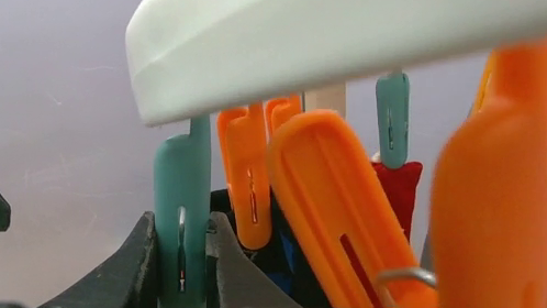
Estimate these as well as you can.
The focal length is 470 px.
fingertip-to-teal clip near <182, 155> distance	3.2 centimeters.
